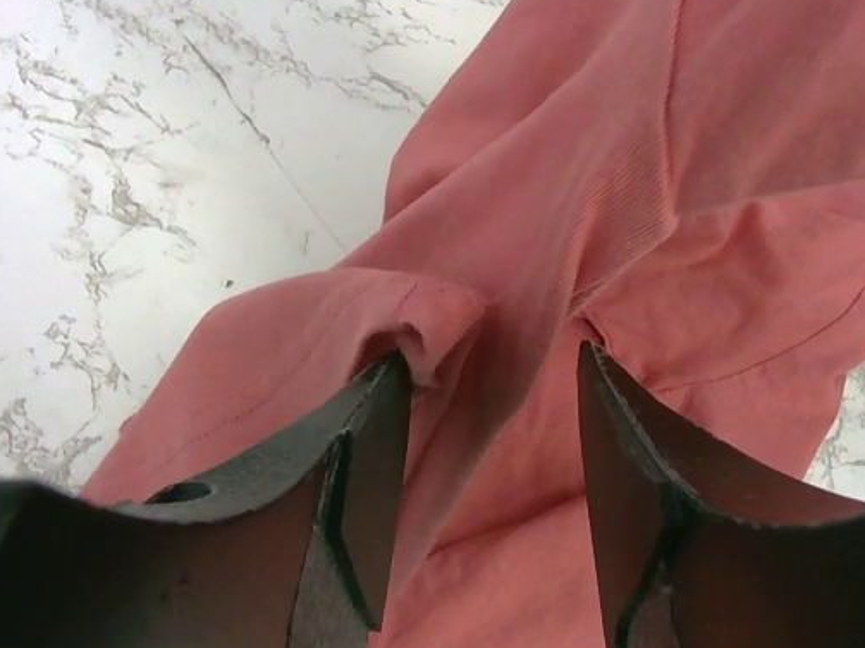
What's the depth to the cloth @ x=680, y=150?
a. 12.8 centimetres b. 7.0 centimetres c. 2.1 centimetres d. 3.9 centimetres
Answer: a. 12.8 centimetres
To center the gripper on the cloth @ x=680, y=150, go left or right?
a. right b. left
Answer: a. right
